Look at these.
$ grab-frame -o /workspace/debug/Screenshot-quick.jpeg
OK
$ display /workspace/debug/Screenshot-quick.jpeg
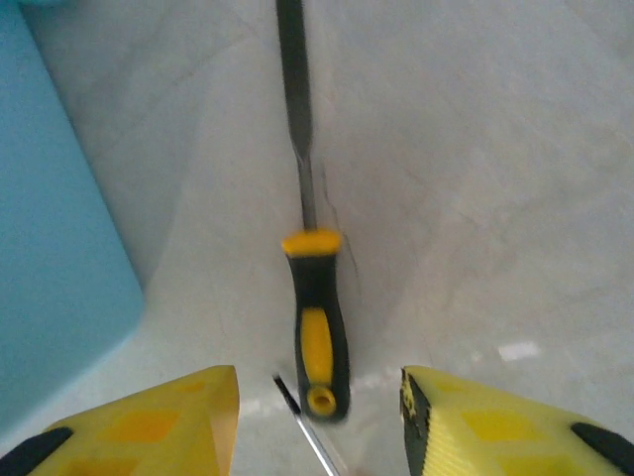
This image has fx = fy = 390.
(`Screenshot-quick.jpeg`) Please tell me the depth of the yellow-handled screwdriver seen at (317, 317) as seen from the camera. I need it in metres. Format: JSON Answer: {"value_m": 0.112}
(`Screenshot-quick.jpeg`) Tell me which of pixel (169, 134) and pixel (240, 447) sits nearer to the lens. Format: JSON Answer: {"value": "pixel (169, 134)"}
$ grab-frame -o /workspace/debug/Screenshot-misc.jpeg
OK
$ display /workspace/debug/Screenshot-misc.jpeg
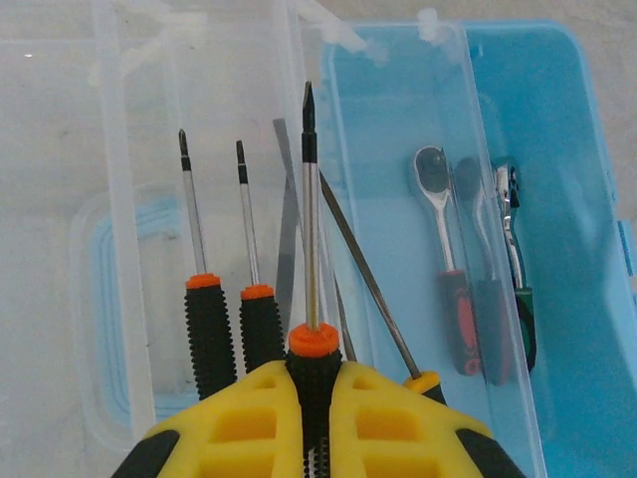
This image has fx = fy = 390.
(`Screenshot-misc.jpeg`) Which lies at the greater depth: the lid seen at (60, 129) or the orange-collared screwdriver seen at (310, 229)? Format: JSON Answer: {"value": "lid"}
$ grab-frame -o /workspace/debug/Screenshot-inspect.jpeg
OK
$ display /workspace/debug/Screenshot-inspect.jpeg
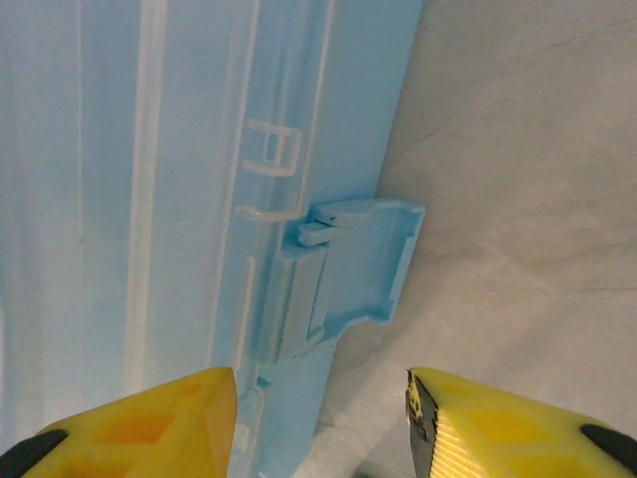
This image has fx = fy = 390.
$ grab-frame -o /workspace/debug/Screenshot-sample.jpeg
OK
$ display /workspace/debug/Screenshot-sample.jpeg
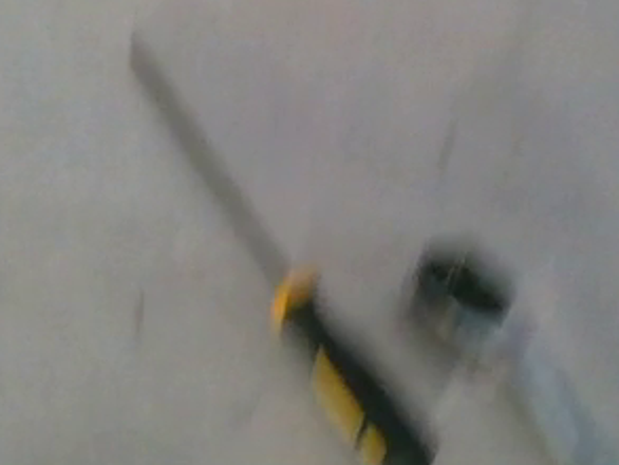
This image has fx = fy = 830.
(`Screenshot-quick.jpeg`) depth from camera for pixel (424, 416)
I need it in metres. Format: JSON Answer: {"value_m": 0.073}
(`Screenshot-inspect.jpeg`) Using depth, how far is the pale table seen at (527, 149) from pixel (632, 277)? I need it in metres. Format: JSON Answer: {"value_m": 0.049}
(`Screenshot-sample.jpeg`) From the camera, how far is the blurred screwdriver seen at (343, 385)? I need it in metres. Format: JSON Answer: {"value_m": 0.213}
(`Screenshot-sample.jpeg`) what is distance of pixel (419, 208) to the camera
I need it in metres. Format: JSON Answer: {"value_m": 0.261}
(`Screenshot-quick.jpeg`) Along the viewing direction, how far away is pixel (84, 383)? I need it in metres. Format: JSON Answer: {"value_m": 0.149}
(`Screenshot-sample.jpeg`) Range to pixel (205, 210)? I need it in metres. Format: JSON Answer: {"value_m": 0.257}
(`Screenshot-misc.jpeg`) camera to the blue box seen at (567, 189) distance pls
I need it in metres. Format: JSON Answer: {"value_m": 0.232}
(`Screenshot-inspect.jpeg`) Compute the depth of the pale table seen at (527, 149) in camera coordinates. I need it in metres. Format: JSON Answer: {"value_m": 0.124}
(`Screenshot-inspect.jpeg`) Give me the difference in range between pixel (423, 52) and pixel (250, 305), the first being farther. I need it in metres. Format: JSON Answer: {"value_m": 0.047}
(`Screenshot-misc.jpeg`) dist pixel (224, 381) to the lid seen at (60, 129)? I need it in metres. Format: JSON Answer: {"value_m": 0.200}
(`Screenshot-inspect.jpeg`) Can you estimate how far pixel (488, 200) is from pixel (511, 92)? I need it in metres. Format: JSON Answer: {"value_m": 0.035}
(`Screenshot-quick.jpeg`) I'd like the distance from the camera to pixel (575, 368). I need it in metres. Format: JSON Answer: {"value_m": 0.116}
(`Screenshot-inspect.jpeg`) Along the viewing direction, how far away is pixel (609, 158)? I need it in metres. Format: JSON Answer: {"value_m": 0.113}
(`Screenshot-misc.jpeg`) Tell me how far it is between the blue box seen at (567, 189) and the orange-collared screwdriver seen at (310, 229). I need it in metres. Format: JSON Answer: {"value_m": 0.214}
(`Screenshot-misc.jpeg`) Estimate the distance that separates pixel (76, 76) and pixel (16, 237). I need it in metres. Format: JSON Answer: {"value_m": 0.103}
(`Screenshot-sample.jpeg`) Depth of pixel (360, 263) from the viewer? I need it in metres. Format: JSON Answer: {"value_m": 0.249}
